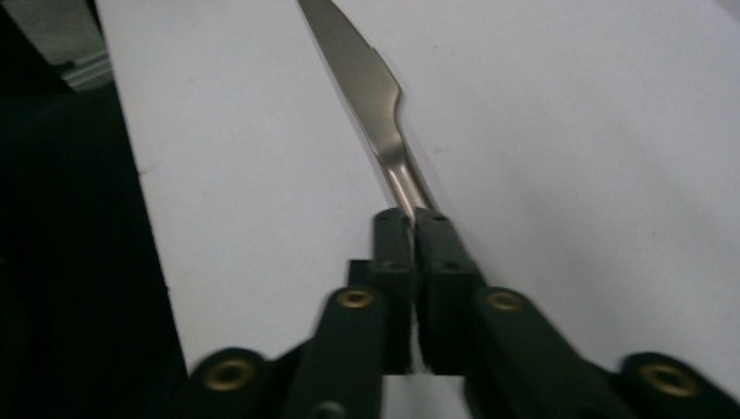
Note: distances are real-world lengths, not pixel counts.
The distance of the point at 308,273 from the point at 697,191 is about 5 inches.
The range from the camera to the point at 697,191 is 5 inches.
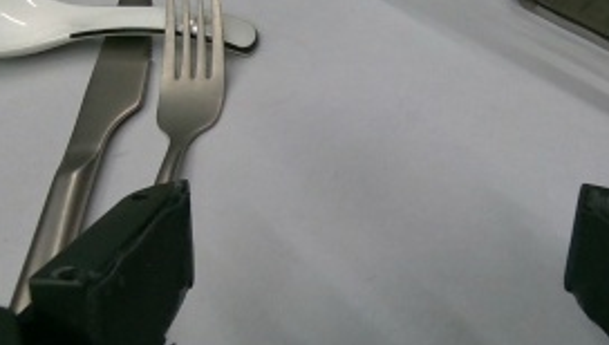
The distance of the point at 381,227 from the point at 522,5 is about 5 inches.
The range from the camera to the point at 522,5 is 8 inches.
